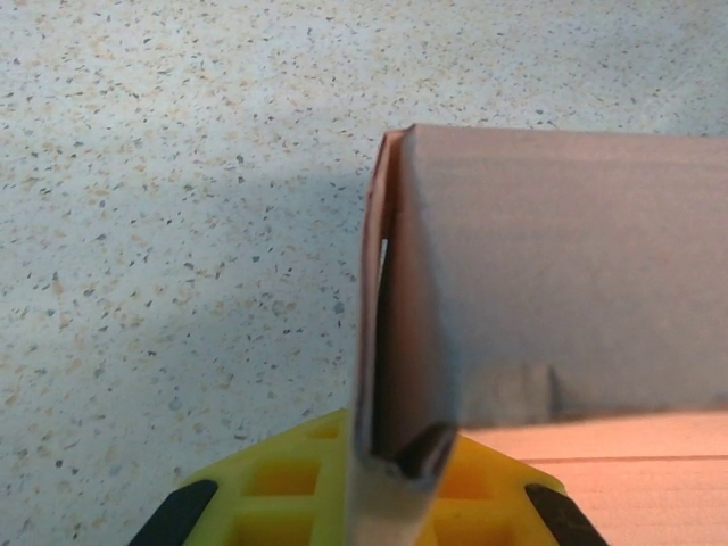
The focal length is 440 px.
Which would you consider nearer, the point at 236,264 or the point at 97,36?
the point at 236,264

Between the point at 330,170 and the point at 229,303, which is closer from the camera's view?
the point at 229,303

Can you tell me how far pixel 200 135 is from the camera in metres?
0.203

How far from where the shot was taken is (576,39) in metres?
0.296

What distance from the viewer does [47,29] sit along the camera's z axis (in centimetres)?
21.9

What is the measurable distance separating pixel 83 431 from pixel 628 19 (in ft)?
1.342

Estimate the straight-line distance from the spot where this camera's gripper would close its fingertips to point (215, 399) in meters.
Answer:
0.079

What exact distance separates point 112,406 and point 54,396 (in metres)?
0.019

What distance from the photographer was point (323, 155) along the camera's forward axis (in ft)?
0.690

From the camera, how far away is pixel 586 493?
106mm

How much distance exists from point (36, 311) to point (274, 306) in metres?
0.083

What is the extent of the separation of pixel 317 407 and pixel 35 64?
0.681ft

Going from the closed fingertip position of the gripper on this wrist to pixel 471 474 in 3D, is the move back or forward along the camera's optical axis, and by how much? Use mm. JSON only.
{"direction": "back", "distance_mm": 25}

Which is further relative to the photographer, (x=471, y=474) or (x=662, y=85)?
(x=662, y=85)

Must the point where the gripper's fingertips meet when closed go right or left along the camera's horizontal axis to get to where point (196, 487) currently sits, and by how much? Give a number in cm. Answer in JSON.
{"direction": "left", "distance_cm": 2.5}

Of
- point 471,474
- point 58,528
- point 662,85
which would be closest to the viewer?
point 471,474

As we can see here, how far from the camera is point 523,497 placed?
5.9 cm

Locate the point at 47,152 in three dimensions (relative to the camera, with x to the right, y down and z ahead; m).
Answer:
(-0.134, -0.051, 0.185)

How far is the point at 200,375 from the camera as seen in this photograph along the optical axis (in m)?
0.154

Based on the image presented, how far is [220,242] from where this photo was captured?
180mm

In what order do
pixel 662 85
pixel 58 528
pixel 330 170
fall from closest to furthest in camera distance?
pixel 58 528 < pixel 330 170 < pixel 662 85

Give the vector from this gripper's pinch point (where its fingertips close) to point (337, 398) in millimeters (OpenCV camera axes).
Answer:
(-11, 11, 66)

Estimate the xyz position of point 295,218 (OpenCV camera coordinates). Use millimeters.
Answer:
(-30, -23, 191)

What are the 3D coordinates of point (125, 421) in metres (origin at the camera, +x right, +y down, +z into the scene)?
(-0.078, 0.049, 0.144)

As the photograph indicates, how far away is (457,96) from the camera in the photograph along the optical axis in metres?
0.247

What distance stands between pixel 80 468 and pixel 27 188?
113mm

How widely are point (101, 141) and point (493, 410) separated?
0.701ft
